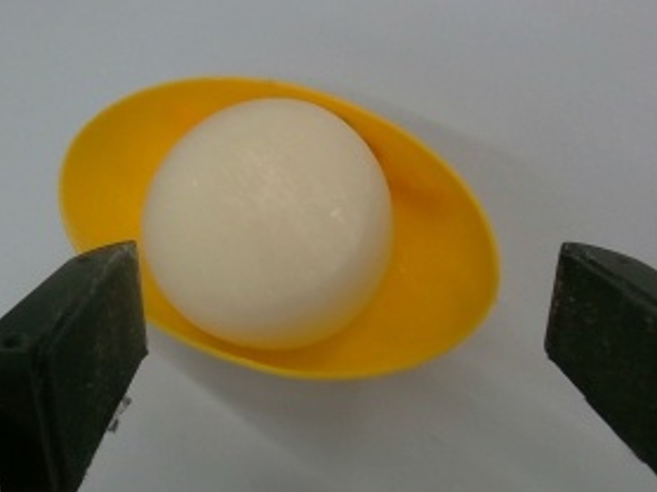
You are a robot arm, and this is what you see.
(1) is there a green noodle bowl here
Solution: No.
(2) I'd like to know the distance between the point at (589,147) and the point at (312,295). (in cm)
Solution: Around 11.8 centimeters.
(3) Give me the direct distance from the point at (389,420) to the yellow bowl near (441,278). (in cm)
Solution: Around 5.1 centimeters.
